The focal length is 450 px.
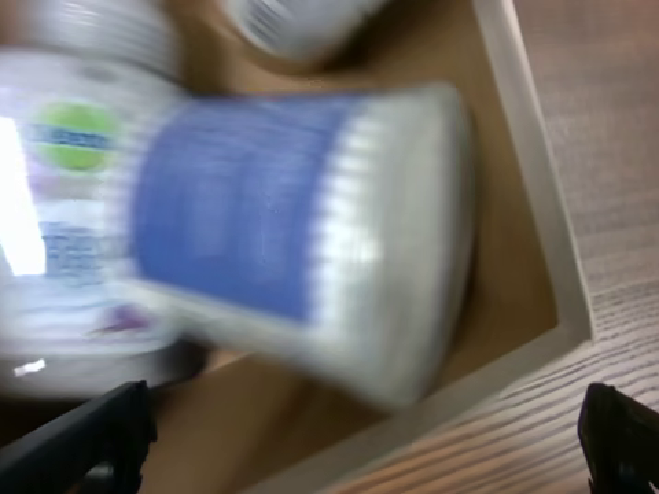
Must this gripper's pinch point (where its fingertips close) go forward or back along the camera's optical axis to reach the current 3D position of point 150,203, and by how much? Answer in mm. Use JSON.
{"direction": "forward", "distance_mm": 18}

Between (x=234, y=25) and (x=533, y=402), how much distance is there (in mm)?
233

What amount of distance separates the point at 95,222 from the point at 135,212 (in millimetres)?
32

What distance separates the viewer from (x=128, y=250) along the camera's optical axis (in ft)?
0.388

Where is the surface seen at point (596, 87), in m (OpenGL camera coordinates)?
(0.137, 0.082, -0.215)

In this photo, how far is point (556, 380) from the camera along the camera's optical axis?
0.233m

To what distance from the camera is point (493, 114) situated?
0.208 meters

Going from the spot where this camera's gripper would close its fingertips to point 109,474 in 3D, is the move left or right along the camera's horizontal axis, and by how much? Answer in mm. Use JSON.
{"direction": "left", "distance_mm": 49}

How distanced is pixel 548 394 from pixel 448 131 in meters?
0.195

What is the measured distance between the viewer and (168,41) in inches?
6.05

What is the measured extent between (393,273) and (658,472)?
0.187ft

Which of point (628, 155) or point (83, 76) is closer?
point (83, 76)

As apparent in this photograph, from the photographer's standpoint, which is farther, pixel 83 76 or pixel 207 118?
pixel 83 76

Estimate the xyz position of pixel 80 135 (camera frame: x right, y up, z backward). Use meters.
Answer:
(-0.072, 0.033, -0.136)

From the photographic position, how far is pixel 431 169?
96 mm

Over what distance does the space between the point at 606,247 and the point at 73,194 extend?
24.3 centimetres

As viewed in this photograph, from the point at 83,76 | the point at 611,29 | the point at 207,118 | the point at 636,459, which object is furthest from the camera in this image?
the point at 611,29

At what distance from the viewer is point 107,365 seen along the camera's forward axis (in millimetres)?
147

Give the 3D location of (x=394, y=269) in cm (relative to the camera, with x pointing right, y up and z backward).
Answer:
(1.4, -0.5, -9.4)

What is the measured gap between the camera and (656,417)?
0.070 metres

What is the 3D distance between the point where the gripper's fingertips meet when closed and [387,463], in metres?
0.148

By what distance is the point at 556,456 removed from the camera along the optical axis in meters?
0.239

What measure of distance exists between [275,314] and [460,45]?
166 millimetres

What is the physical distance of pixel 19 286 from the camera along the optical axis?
0.138 metres

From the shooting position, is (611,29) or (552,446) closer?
(611,29)

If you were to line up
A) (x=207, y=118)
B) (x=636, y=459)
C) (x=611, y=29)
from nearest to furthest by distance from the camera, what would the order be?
(x=636, y=459) → (x=207, y=118) → (x=611, y=29)

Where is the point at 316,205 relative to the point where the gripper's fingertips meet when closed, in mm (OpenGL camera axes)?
(-10, 42, 4)
